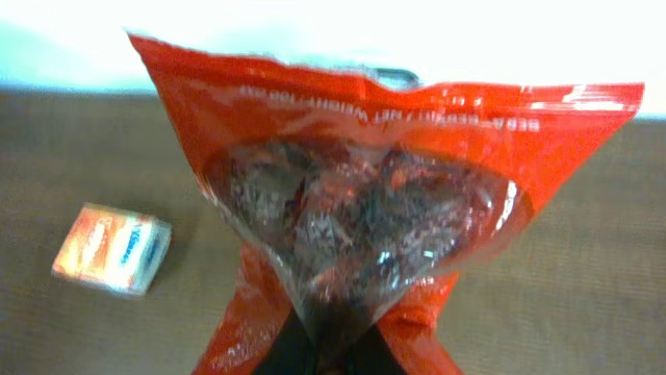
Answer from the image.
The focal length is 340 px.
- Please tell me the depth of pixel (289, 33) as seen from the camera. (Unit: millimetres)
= 275
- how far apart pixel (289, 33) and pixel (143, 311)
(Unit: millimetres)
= 250
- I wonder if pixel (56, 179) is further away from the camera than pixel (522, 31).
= yes
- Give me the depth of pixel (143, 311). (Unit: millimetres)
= 263
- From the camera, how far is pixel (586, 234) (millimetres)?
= 246
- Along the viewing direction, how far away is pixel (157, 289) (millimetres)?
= 269
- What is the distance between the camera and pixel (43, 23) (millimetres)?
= 311
